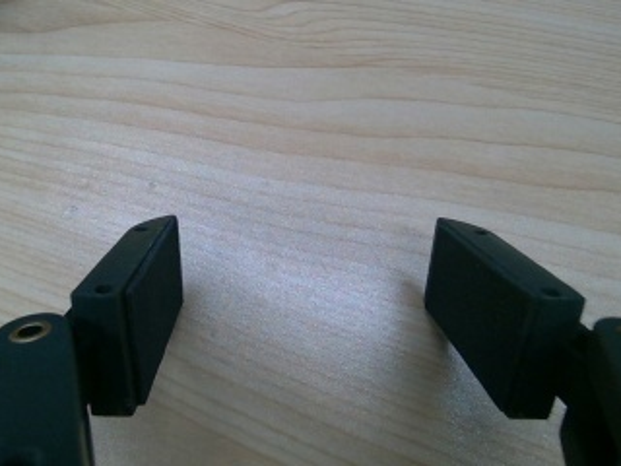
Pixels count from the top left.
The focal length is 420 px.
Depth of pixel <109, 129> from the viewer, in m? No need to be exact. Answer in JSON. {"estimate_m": 0.13}
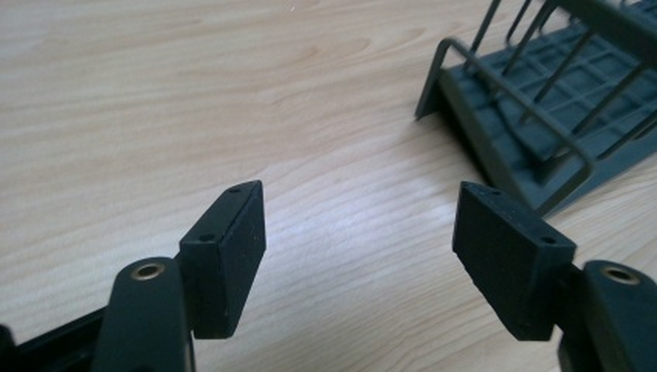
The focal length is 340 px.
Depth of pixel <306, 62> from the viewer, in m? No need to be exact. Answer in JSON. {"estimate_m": 0.24}
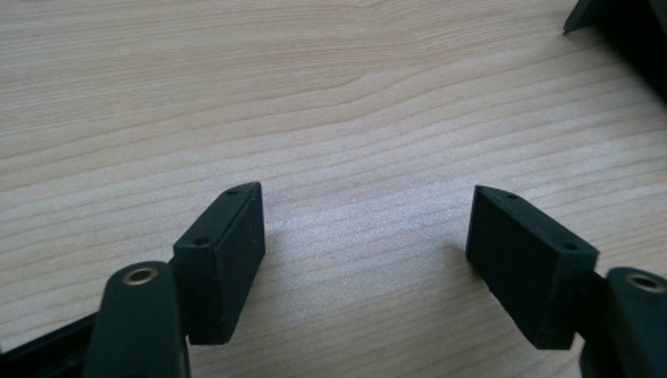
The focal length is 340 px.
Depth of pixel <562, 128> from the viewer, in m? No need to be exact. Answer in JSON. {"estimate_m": 0.14}
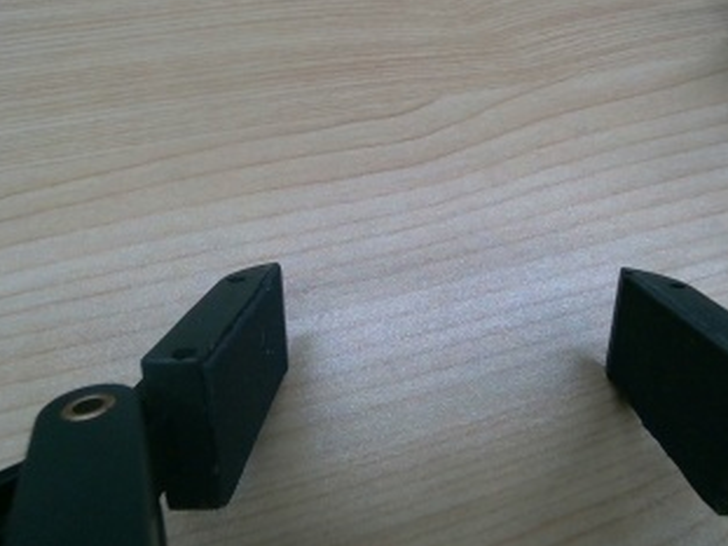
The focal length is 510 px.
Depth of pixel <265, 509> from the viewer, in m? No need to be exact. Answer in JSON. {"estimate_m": 0.10}
